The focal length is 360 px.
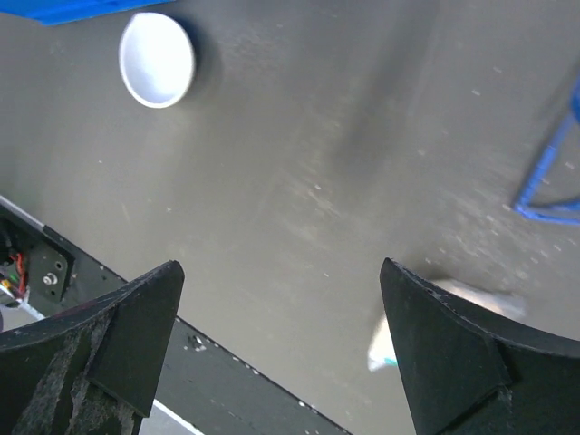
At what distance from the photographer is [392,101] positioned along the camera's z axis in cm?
23.9

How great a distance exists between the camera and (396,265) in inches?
5.27

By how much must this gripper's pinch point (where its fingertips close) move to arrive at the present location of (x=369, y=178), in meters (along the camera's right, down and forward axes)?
(0.062, -0.050, 0.110)

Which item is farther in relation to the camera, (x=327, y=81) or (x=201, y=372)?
(x=201, y=372)

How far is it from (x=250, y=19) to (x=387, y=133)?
12.8cm

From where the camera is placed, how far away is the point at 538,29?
203 millimetres

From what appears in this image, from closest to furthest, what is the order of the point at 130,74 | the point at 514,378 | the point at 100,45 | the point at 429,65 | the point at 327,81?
the point at 514,378
the point at 429,65
the point at 327,81
the point at 130,74
the point at 100,45

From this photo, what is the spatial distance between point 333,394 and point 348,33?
0.983ft

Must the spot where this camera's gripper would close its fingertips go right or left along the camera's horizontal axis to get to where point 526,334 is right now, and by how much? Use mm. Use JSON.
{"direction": "right", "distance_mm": 55}

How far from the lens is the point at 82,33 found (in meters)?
0.300

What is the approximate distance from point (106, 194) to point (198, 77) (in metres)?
0.152

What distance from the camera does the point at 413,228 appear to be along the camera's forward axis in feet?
0.850

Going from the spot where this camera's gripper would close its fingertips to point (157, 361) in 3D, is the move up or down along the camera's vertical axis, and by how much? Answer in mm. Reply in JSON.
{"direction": "down", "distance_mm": 28}

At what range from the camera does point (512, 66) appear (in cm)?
21.2

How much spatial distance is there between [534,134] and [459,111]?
4.7cm

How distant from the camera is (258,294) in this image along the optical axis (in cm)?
32.0

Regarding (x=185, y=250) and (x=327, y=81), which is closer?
(x=327, y=81)

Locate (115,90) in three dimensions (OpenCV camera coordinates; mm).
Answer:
(-152, -113, 306)

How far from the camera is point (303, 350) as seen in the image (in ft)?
1.058

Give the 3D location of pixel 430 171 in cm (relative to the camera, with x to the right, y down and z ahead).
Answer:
(9.7, -3.4, 24.4)

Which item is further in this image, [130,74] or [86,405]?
[130,74]

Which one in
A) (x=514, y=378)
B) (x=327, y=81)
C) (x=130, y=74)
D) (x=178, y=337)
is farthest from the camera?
(x=178, y=337)

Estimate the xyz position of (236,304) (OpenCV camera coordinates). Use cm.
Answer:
(-5.0, 7.9, 33.2)

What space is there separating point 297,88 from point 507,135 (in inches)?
5.63

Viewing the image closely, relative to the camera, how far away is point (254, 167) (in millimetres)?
286

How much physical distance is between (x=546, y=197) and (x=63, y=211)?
1.400 feet

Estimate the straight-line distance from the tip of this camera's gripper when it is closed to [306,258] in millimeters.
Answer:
147
